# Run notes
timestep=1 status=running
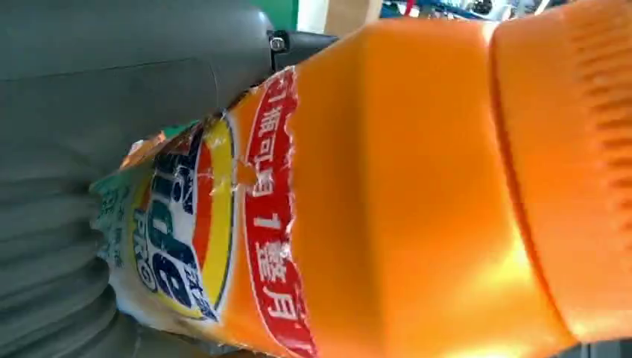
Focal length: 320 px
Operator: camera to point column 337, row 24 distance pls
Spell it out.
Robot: Ninety centimetres.
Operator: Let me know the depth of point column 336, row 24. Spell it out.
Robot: Ninety-one centimetres.
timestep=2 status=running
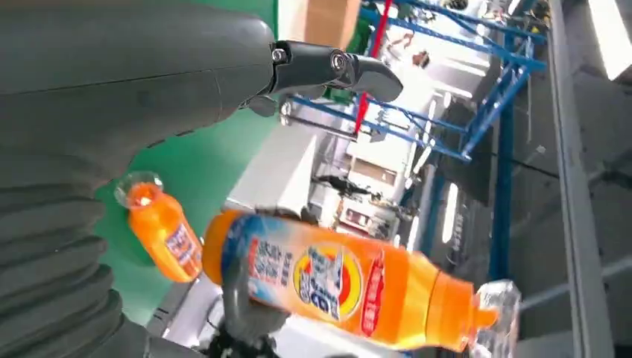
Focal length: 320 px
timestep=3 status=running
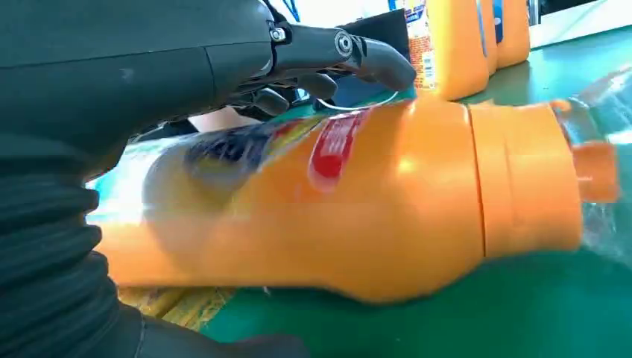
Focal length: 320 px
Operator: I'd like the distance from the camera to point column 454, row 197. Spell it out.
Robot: Eleven centimetres.
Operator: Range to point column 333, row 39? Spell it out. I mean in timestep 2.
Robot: Ninety-five centimetres.
